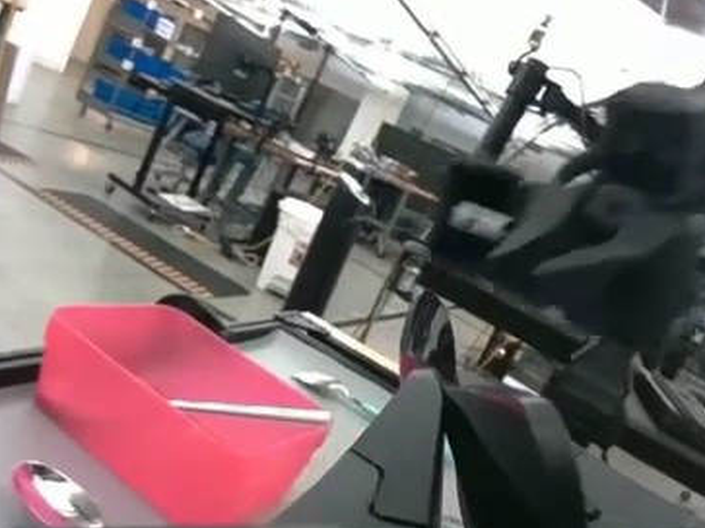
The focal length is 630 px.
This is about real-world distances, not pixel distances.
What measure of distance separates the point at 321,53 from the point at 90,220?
93.28 inches

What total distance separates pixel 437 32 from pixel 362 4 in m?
0.671

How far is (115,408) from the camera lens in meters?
0.404

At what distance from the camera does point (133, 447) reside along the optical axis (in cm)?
39.9

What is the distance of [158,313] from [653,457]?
2.723 ft

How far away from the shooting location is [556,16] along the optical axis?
178.64 inches

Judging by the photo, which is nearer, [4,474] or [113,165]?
[4,474]

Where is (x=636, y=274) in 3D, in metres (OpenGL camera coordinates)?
(0.117, -0.004, -0.252)

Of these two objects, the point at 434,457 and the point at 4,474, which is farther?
the point at 4,474

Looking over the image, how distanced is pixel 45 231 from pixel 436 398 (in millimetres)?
3865

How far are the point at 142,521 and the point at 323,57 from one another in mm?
5245

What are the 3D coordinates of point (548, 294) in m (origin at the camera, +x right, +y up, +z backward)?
(0.073, -0.011, -0.229)

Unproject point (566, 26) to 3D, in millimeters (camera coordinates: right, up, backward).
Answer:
(1554, 1725, -4523)

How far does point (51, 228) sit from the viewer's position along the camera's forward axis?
12.049ft

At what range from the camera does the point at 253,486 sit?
39.5 centimetres

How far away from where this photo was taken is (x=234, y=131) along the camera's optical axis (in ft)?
16.618

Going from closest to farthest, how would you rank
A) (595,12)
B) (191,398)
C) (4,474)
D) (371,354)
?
(4,474) → (191,398) → (371,354) → (595,12)

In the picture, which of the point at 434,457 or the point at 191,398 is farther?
the point at 191,398

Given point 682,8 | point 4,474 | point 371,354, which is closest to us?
point 4,474

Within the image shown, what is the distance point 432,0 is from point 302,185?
180.2 centimetres

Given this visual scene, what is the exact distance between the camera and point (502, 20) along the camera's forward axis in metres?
4.712

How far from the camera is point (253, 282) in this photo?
437.7 centimetres

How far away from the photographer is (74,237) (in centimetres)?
369.2
